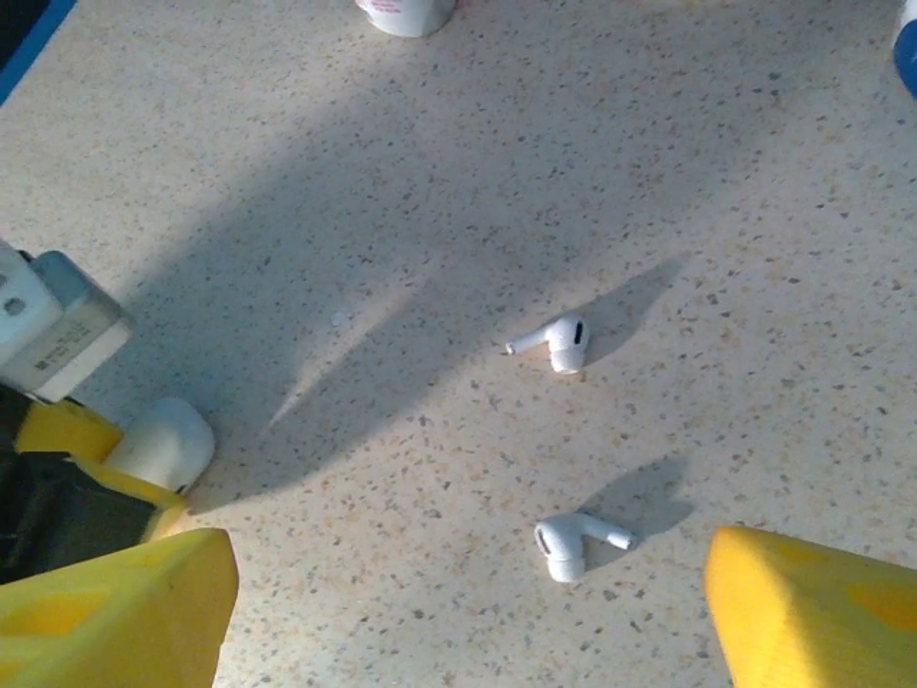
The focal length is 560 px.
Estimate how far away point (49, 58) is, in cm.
49.6
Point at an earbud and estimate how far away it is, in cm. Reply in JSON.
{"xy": [565, 336], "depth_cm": 21.3}
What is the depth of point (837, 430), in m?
0.18
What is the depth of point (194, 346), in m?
0.30
